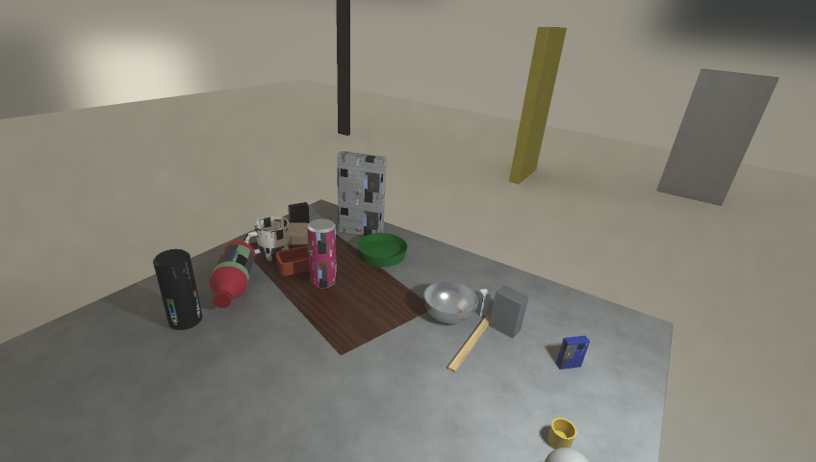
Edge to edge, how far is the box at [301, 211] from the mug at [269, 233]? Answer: 9 cm
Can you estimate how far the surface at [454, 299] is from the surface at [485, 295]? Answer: 7 cm
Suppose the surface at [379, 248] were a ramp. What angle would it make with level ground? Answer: 0 deg
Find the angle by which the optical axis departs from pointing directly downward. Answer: 62 deg
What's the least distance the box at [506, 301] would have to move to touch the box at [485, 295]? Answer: 2 cm
